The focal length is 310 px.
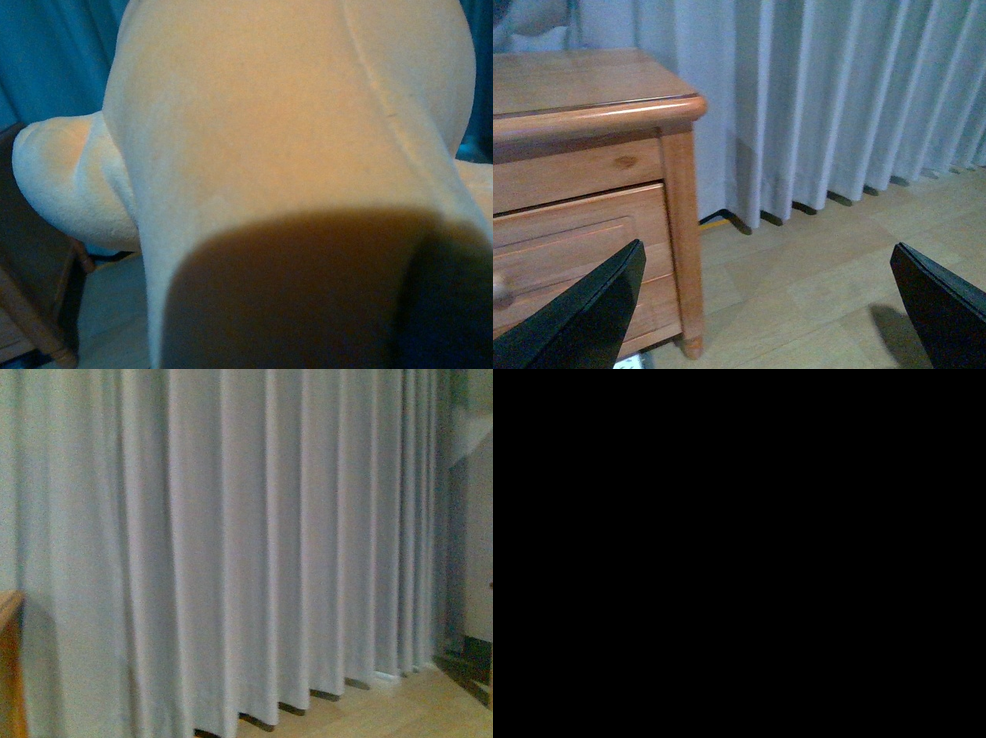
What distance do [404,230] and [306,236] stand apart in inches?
0.66

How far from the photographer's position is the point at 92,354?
0.681 m

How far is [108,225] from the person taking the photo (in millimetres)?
94

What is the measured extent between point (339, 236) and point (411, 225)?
1.3cm

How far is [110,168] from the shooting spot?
8.5 centimetres

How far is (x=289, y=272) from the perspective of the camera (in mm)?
52

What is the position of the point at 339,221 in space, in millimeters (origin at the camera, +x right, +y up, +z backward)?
(15, -6, -51)

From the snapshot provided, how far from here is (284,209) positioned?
0.169 feet

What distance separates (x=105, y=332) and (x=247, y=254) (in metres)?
0.828

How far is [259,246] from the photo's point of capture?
5.2 centimetres

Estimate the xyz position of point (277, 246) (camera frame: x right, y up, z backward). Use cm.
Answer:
(0.5, -1.0, -5.2)

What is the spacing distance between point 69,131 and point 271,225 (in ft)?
0.256

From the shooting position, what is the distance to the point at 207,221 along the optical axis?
53 millimetres

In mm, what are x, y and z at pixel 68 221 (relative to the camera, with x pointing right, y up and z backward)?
(-53, -11, -92)

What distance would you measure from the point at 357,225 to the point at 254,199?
17 millimetres

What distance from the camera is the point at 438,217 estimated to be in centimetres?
5.2

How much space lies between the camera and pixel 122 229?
0.310 feet
